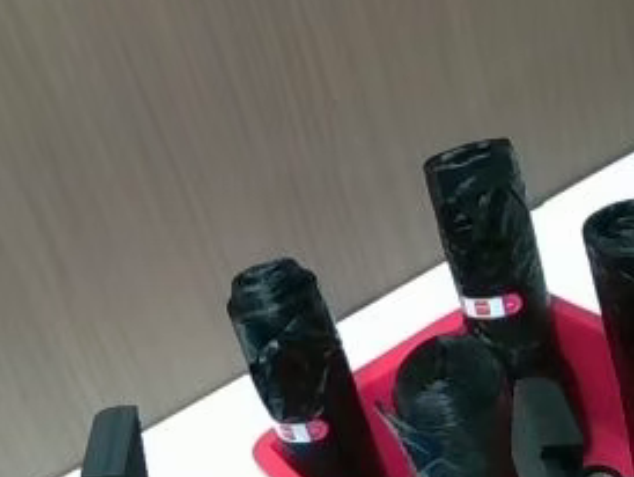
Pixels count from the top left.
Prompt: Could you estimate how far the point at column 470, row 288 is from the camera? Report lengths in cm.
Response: About 45.5 centimeters.

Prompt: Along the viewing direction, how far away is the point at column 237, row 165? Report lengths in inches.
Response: About 23.3 inches.

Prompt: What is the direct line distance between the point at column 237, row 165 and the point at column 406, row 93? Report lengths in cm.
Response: About 13.5 centimeters.

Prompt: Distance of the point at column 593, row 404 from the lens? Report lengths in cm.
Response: About 48.0 centimeters.

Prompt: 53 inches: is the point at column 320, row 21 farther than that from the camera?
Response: No.

